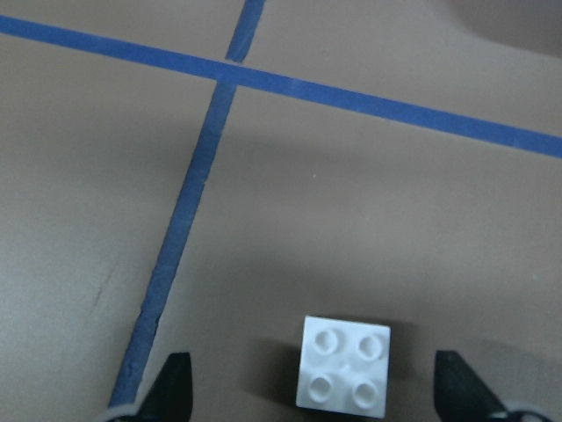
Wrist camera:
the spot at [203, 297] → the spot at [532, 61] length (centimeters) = 19.1
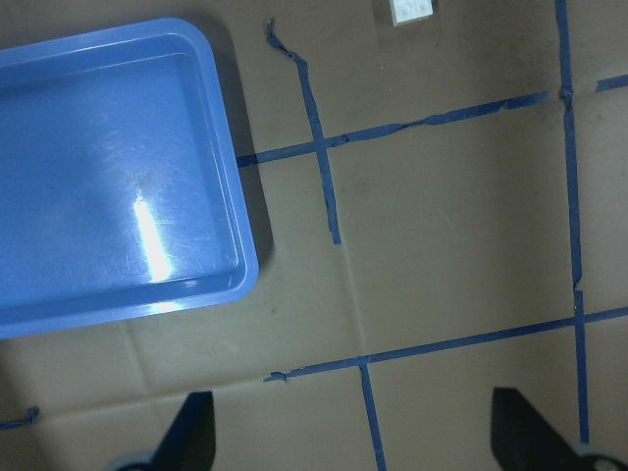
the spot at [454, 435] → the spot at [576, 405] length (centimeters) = 14.2
